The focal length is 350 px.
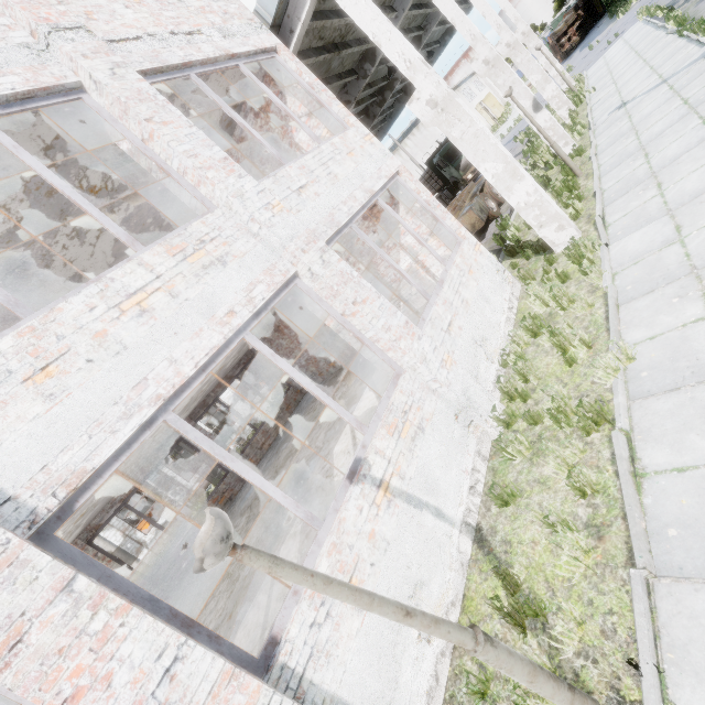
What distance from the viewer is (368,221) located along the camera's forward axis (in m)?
9.10

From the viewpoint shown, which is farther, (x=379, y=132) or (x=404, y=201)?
(x=379, y=132)

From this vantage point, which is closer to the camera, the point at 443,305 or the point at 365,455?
the point at 365,455

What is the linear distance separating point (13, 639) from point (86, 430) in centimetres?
140

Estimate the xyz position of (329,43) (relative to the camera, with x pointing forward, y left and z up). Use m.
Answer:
(10.47, 0.67, 9.18)

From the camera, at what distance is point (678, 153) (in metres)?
7.18

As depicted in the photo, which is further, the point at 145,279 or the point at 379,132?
the point at 379,132

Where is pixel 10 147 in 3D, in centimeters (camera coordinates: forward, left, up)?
(376, 365, 219)

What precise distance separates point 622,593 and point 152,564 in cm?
3070

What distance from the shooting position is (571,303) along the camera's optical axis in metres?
6.53

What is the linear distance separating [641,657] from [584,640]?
0.53m

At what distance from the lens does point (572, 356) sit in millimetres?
5422

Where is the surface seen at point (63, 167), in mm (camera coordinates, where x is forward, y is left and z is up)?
(5520, 4528, 2889)

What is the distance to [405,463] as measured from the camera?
465 cm

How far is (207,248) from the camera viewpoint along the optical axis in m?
4.40

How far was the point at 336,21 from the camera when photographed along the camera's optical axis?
910 cm

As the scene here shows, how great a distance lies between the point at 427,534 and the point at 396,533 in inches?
19.6

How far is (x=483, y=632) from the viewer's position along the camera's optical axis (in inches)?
96.3

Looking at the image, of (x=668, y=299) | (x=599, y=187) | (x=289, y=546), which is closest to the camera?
(x=668, y=299)

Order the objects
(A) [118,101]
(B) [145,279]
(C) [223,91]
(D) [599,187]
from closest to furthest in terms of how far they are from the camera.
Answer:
(B) [145,279] < (A) [118,101] < (C) [223,91] < (D) [599,187]

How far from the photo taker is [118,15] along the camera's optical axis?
5.25 m

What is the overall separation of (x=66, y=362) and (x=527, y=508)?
5001mm

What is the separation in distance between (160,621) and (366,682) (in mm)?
2048
